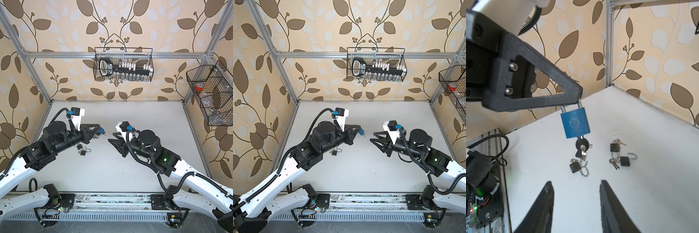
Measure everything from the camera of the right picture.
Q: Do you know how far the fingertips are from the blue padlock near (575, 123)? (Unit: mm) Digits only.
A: 52
